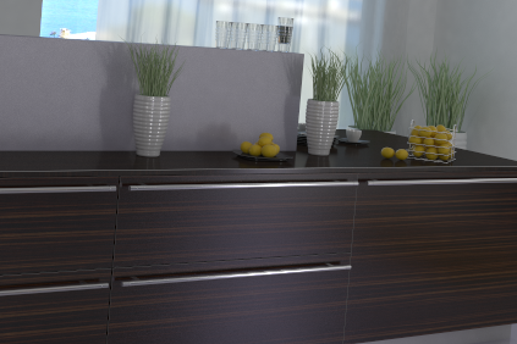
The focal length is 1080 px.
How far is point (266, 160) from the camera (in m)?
4.60
